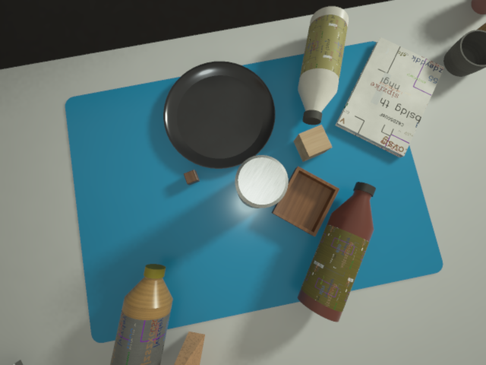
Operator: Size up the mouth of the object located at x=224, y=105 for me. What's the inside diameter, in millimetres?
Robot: 193 mm.
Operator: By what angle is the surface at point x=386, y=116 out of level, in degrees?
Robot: 0 deg.
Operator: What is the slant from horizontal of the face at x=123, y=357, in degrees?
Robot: 14 deg.
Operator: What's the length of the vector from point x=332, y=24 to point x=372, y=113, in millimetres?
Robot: 160 mm.
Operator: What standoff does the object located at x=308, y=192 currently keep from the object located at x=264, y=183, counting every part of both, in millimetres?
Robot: 9 mm.
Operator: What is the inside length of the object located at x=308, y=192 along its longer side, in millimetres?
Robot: 79 mm.
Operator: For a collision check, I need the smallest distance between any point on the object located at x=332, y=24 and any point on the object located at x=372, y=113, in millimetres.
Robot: 32 mm.
